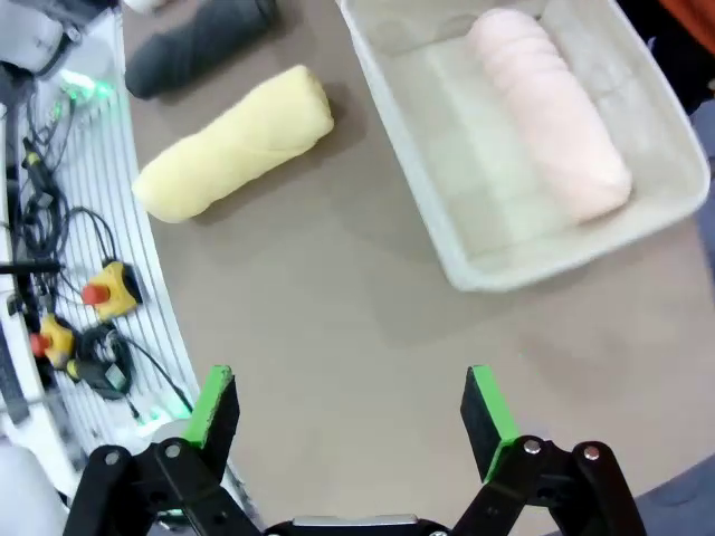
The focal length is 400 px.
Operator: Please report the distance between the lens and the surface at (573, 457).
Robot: It's about 85mm away.
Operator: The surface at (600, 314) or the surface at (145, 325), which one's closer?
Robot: It looks like the surface at (600, 314) is nearer.
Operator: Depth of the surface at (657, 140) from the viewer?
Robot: It's about 257mm away.
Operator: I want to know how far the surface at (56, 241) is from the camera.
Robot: 708mm.
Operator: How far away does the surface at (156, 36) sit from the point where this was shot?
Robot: The depth is 380mm.
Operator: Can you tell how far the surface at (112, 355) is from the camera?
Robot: 639mm from the camera.
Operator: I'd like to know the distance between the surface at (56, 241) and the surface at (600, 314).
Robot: About 972mm.
